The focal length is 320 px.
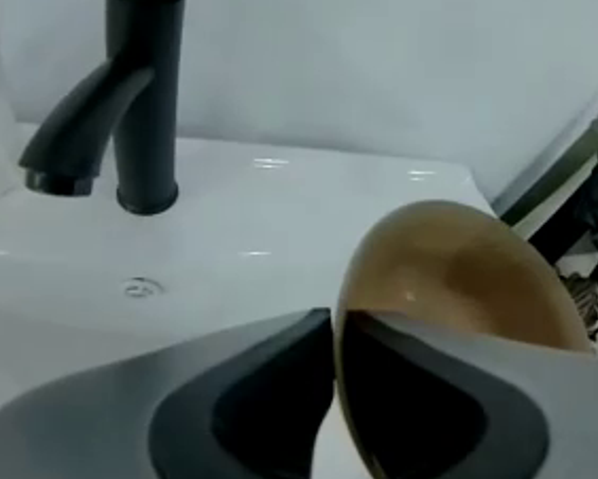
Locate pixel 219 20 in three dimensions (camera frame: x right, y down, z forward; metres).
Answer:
(-0.068, -0.169, 0.211)

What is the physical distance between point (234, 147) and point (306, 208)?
0.290 feet

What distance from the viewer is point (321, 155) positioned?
1.024 ft

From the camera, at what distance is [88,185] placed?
0.104 meters

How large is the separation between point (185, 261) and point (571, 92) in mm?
484

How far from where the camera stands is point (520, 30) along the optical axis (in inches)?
9.11

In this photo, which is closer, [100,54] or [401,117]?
[100,54]

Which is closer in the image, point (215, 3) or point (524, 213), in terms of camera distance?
point (215, 3)

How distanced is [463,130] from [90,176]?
0.367m

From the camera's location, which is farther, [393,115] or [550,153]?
[550,153]

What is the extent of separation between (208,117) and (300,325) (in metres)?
0.243

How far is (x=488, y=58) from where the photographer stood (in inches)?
10.11

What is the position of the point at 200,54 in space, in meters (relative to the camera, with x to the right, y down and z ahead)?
(-0.086, -0.149, 0.231)

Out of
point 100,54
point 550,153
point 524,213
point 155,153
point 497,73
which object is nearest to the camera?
point 155,153

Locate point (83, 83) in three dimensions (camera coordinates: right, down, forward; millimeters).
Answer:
(-93, -60, 112)

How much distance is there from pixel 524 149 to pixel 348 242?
1.017 feet

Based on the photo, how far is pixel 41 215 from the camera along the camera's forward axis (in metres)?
0.209

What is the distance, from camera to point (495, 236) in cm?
13.3

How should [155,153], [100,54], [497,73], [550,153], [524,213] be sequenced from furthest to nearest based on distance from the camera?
[524,213] → [550,153] → [497,73] → [100,54] → [155,153]

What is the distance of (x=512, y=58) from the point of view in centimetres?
25.7

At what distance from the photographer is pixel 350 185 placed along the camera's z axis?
307mm

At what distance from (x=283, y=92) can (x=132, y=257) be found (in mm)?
187

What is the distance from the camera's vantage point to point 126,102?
12.2cm
